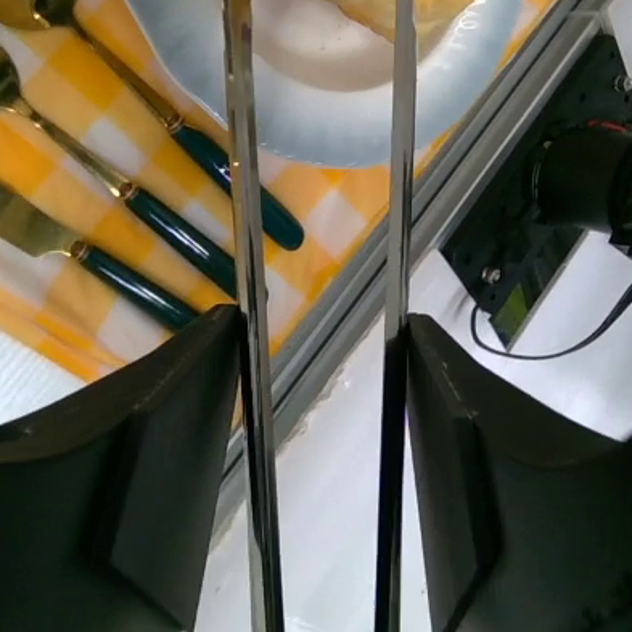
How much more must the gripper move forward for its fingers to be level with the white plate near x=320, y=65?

Estimated 0.156 m.

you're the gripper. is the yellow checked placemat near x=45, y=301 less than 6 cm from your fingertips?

Nope

